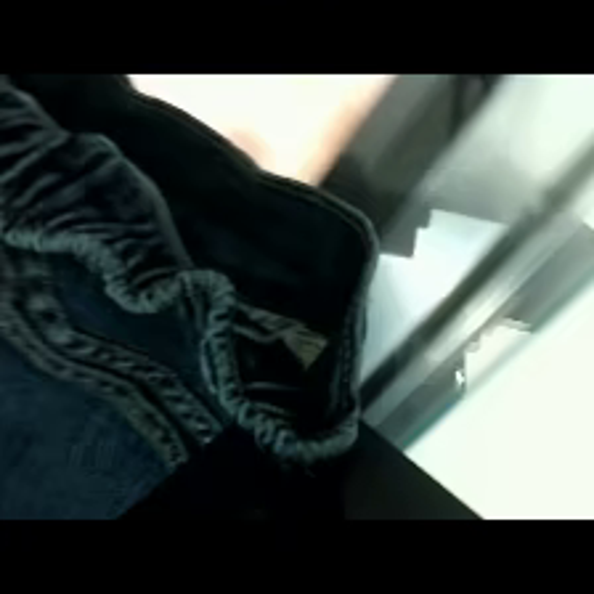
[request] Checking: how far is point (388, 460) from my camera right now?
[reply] 0.13 meters
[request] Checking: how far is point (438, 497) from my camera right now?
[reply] 0.11 meters
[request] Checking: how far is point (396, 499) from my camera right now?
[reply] 0.11 meters
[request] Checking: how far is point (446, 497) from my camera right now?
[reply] 0.11 meters
